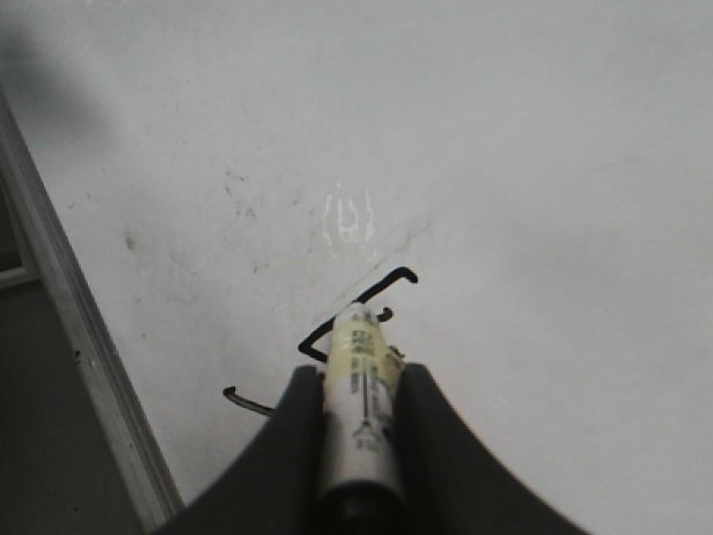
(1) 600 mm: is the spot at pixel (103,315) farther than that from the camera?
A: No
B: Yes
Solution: A: No
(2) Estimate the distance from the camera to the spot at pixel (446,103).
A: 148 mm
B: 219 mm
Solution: B: 219 mm
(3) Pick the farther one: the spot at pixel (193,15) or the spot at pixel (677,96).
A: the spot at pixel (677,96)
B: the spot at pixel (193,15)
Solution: B: the spot at pixel (193,15)
